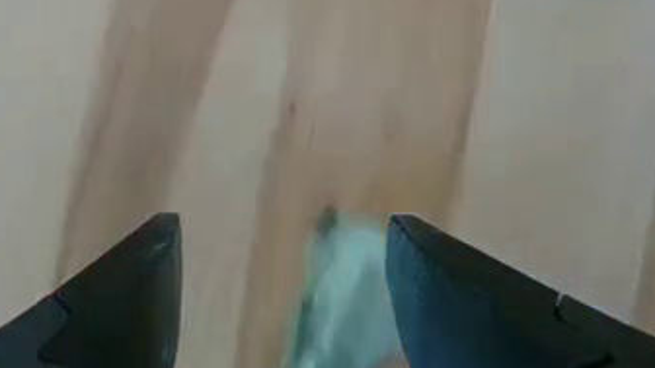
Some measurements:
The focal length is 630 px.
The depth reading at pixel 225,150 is 0.14 metres.
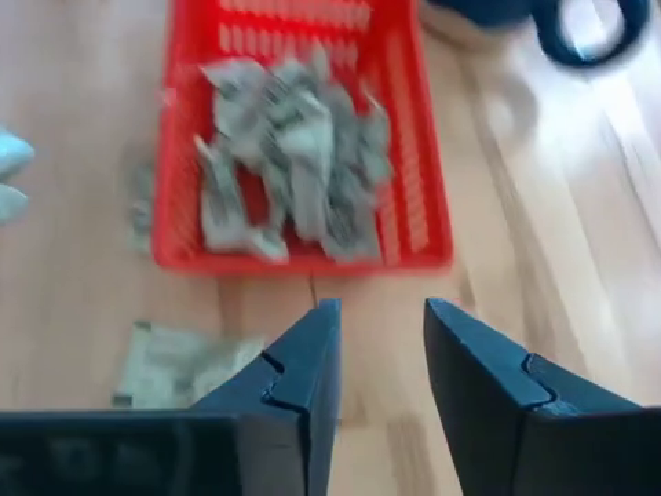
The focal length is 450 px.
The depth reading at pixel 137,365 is 0.19 metres.
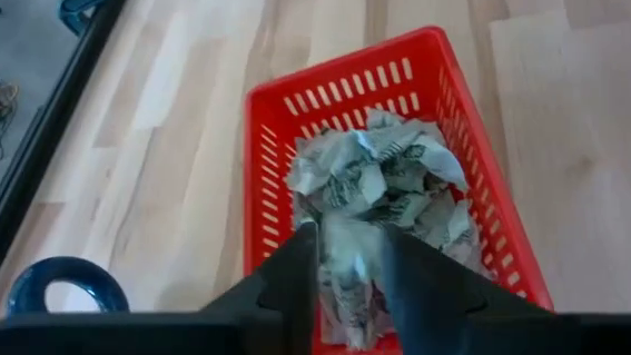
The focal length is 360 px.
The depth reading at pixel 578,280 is 0.16 metres.
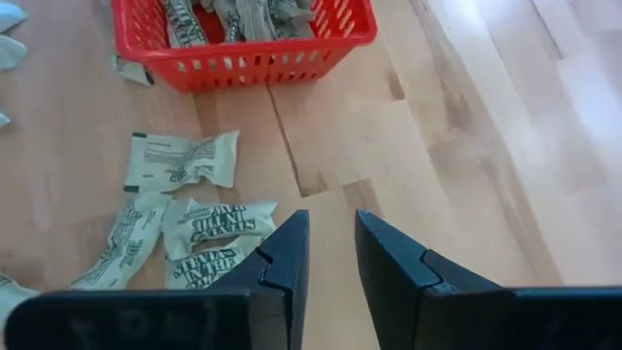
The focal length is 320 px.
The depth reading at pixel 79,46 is 0.18 metres.
